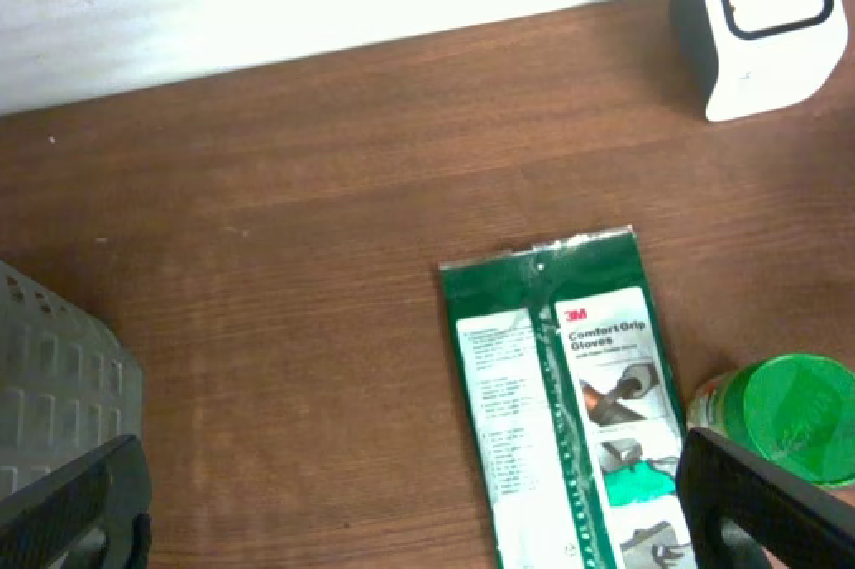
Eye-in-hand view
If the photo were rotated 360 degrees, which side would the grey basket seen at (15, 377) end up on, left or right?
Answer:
left
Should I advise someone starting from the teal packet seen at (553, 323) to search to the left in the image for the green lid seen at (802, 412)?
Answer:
no
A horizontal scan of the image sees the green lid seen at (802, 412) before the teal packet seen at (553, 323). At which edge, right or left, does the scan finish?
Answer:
left
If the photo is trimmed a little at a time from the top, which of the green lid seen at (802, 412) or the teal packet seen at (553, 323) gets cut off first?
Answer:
the teal packet
